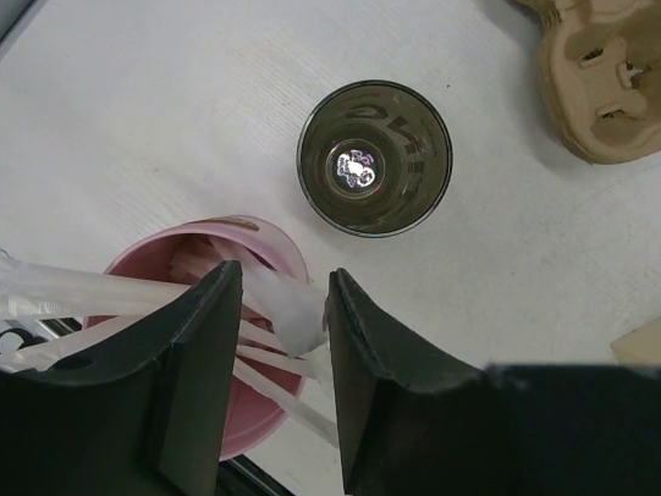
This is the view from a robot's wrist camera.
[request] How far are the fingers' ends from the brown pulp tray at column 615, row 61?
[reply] Roughly 330 millimeters
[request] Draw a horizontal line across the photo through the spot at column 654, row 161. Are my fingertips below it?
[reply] Yes
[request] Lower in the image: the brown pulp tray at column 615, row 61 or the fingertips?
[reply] The fingertips
